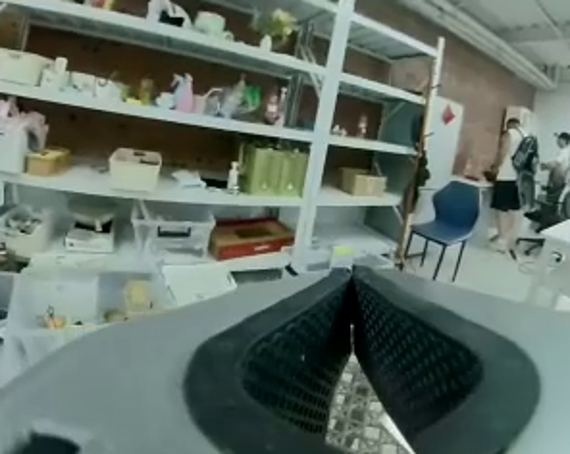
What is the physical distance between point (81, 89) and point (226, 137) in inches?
41.55

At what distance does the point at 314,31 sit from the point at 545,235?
2113mm

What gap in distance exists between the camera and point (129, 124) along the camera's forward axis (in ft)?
6.043

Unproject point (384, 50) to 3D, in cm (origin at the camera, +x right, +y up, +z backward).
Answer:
(84.0, 149.6, -209.1)

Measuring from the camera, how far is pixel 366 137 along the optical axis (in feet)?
8.369

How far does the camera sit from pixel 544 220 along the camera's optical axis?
268.5 cm

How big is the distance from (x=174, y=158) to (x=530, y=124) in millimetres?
4903

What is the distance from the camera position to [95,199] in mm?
1785

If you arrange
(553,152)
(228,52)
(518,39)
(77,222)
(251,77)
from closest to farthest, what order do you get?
(228,52) → (77,222) → (251,77) → (518,39) → (553,152)

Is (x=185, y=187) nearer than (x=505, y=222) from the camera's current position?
Yes

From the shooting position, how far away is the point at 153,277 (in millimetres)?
1601

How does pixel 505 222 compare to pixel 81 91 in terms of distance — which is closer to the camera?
pixel 81 91

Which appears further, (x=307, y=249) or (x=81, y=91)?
(x=307, y=249)

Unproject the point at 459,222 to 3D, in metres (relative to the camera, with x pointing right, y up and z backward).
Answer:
(1.394, -0.031, -2.157)

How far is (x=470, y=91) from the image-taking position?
2945 millimetres

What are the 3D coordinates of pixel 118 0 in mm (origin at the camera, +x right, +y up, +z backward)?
(-1202, 1372, -1468)

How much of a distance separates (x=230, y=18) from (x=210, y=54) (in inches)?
14.94

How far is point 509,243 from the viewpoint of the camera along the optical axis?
294.5 centimetres

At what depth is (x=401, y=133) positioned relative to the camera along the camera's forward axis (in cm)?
230.1

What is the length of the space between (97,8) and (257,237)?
1586mm

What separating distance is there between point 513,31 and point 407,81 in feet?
6.785

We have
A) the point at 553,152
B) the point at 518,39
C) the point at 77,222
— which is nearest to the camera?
the point at 77,222

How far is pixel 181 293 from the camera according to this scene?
1.460 meters
